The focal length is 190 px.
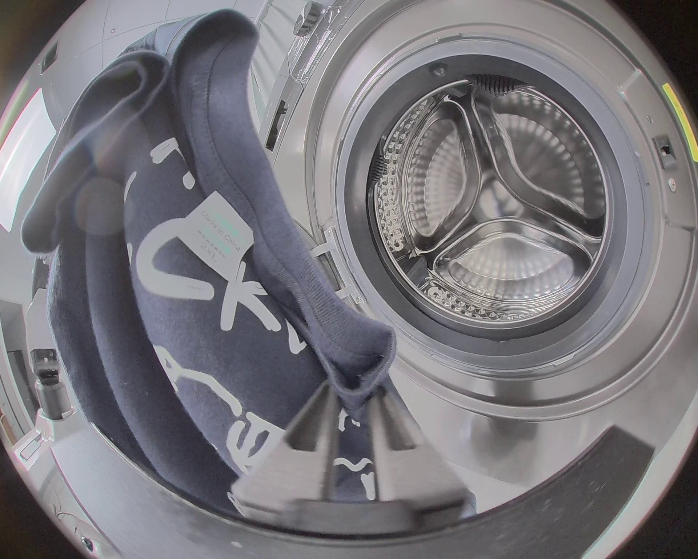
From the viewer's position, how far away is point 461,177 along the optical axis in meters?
0.340

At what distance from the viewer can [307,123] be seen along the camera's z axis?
0.707ft

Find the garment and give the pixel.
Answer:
(182, 277)

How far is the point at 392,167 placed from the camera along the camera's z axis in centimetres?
43.5

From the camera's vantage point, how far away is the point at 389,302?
0.860 ft

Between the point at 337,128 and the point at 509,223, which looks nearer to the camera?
the point at 337,128

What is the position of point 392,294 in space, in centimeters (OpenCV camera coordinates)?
(6.3, 2.4, 27.5)

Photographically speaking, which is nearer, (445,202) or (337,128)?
(337,128)

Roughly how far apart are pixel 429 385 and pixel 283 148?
0.455 m

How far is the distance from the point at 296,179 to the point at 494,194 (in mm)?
382

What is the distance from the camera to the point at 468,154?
30.9cm

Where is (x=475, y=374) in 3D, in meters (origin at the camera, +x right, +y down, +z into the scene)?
(0.141, 0.108, 0.176)

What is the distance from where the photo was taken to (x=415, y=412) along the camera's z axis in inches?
11.38

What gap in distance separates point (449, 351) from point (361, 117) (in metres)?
0.279

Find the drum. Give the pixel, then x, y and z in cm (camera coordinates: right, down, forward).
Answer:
[502, 211], at (30.9, -13.6, 30.7)

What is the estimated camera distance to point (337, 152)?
0.682 feet

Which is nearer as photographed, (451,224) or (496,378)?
(496,378)

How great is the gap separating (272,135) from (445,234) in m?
0.445

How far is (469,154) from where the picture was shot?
30.6 cm
